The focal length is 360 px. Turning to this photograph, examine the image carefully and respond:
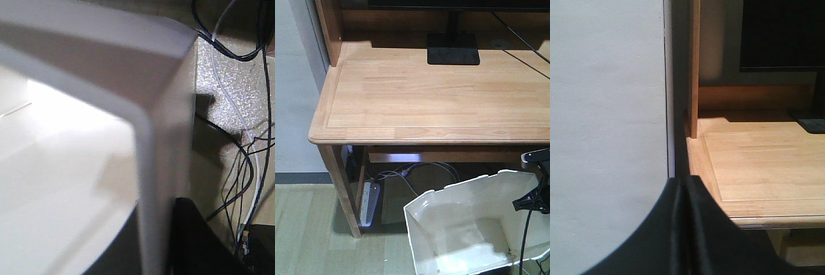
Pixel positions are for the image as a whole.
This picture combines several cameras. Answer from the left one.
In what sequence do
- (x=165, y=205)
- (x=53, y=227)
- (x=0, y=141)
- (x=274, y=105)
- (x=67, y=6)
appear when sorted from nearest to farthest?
1. (x=165, y=205)
2. (x=67, y=6)
3. (x=53, y=227)
4. (x=0, y=141)
5. (x=274, y=105)

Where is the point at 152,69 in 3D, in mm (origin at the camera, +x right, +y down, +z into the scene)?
(5, -22, 117)

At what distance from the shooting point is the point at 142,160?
7.3 cm

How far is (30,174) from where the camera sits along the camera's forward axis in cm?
40.3

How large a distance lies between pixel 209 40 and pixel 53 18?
685mm

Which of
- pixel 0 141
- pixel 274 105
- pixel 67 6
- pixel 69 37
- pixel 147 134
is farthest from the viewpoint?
pixel 274 105

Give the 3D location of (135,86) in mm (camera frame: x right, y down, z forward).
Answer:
(0, -13, 90)

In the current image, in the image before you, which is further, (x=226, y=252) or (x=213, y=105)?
(x=213, y=105)

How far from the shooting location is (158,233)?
9.5 cm

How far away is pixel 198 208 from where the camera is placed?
849mm

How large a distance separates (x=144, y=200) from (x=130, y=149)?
1.213ft

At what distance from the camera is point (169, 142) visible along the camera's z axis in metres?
0.10

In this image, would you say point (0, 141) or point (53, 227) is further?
point (0, 141)

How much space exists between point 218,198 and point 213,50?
1.119 ft

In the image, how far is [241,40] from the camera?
2.602ft

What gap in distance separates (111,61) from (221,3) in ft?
2.44

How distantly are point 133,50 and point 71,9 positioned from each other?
0.315 ft

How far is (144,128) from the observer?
7.0 centimetres

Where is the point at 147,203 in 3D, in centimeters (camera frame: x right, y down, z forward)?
(0.3, 1.7, 9.4)

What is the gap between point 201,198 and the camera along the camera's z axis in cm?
84.7

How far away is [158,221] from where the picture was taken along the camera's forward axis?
0.318ft

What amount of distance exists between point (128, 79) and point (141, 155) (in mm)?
31

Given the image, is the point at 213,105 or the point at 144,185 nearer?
the point at 144,185
